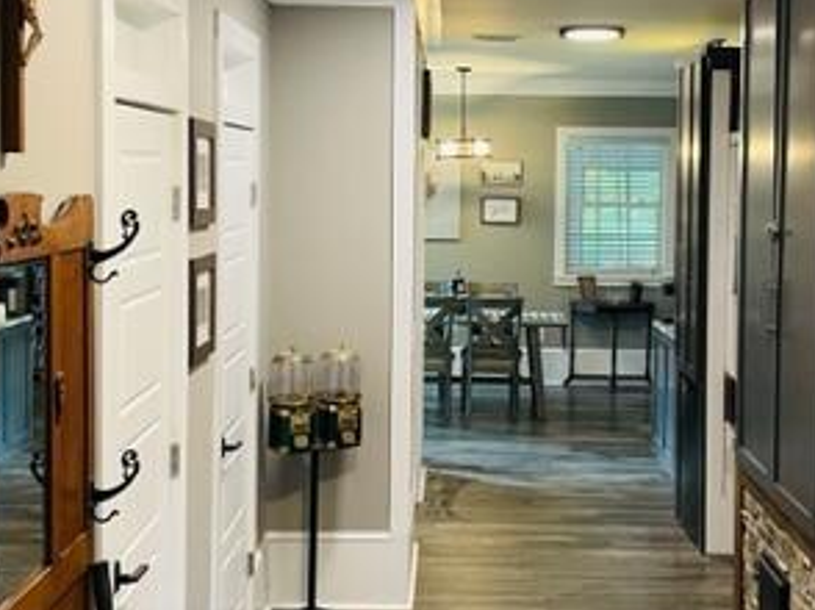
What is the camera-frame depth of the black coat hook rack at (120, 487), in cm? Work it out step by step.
Opposite edges: (135, 449), (94, 521)
Real size parallel to the image plane ≈ 16.9 cm
Apparent size = √((135 − 94)² + (521 − 449)²) = 83 px
Focal length ≈ 1150 px
Distance from the camera = focal length × real size ÷ apparent size = 1150 × 16.9 ÷ 83 = 234.2 cm
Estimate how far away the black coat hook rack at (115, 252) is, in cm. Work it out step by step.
Opposite edges: (132, 208), (92, 282)
Real size parallel to the image plane ≈ 16.8 cm
Apparent size = √((132 − 92)² + (282 − 208)²) = 84 px
Distance from the camera = focal length × real size ÷ apparent size = 1150 × 16.8 ÷ 84 = 230.0 cm
